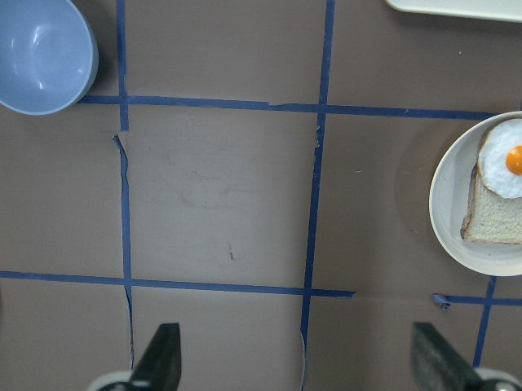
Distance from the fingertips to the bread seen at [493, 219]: 404 mm.
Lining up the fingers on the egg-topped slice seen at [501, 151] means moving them 262 mm right and 81 mm up.
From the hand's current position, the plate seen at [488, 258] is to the right.
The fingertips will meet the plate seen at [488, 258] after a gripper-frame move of 276 mm right, 56 mm down and 317 mm forward.
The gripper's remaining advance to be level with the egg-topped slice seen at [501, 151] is 283 mm.
